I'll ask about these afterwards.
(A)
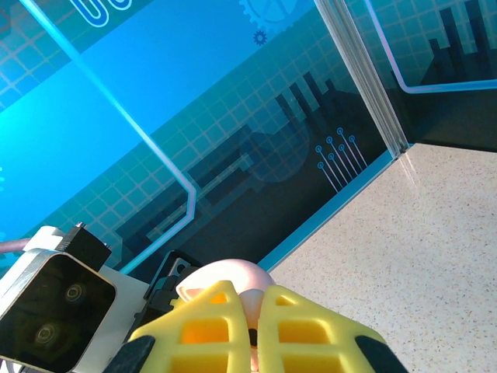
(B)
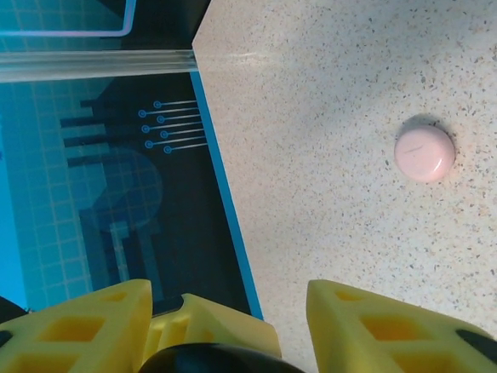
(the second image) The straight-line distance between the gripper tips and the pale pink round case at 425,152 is 10 inches.
